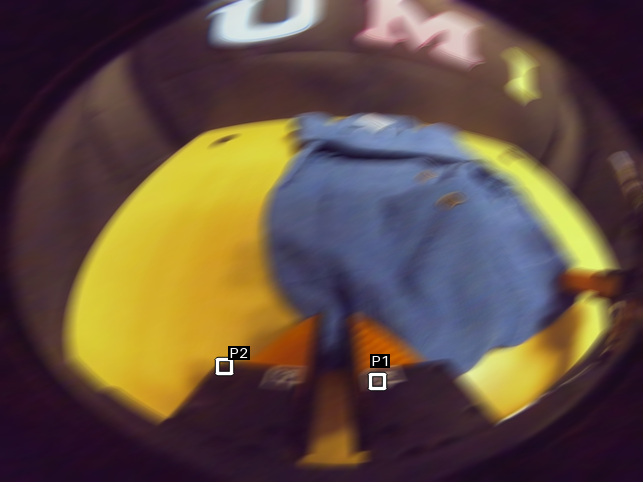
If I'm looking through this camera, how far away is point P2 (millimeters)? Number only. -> 72
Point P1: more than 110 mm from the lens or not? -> nope
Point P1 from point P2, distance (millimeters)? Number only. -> 65
